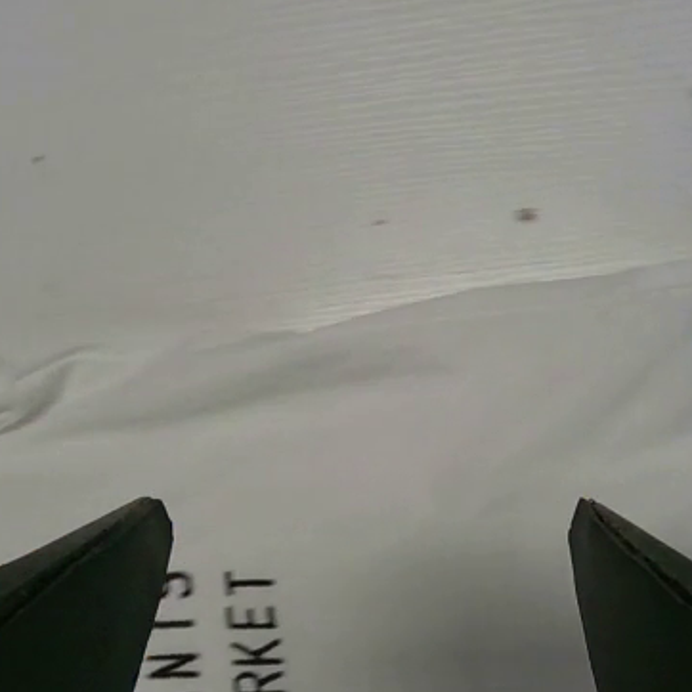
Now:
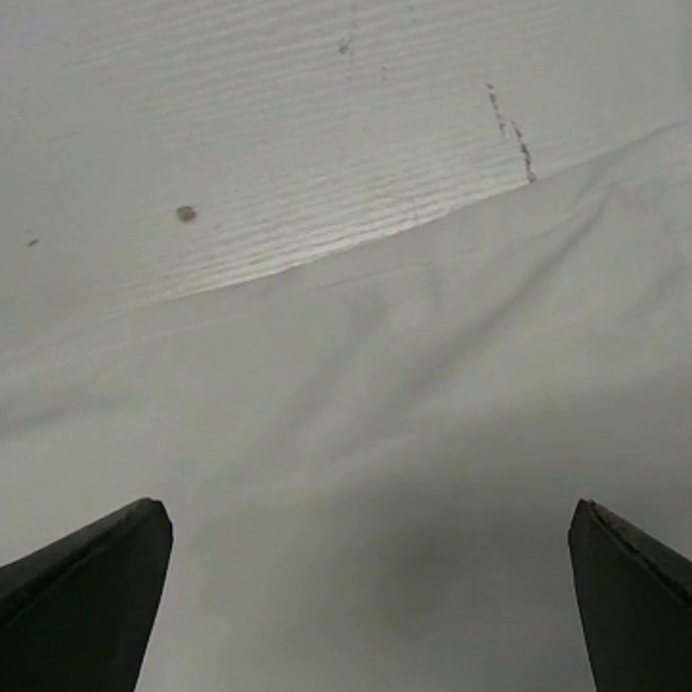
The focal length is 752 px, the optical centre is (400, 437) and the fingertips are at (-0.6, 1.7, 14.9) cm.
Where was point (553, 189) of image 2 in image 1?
out of view
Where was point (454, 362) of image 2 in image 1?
out of view
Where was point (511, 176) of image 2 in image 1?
out of view
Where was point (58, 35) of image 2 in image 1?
[435, 54]
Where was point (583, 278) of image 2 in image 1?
out of view
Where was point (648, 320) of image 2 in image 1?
out of view
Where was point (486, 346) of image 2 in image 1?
out of view
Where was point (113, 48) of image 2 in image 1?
[484, 70]
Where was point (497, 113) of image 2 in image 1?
out of view
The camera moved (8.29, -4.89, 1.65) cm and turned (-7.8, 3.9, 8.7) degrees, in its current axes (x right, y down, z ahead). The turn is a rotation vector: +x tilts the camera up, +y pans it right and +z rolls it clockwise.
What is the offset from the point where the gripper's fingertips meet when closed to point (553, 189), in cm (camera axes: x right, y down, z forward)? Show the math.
Same point in image 1: out of view, so can't triangulate
Depth ≈ 23.1 cm
Right of the camera = (x - centre x) * depth / focal length = (553 - 400) * 23.1 / 752 = 4.7 cm
Down from the camera = (y - centre y) * depth / focal length = (189 - 437) * 23.1 / 752 = -7.6 cm
Offset = (right, down, depth) - fingertips = (4.7, -7.6, 23.1) - (-0.6, 1.7, 14.9) = (5.3, -9.3, 8.2) cm
Between the fingers? no
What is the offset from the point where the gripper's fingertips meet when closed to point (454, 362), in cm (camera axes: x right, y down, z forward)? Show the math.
Same point in image 1: out of view, so can't triangulate
Depth ≈ 24.0 cm
Right of the camera = (x - centre x) * depth / focal length = (454 - 400) * 24.0 / 752 = 1.7 cm
Down from the camera = (y - centre y) * depth / focal length = (362 - 437) * 24.0 / 752 = -2.4 cm
Offset = (right, down, depth) - fingertips = (1.7, -2.4, 24.0) - (-0.6, 1.7, 14.9) = (2.3, -4.1, 9.1) cm
Between the fingers? no
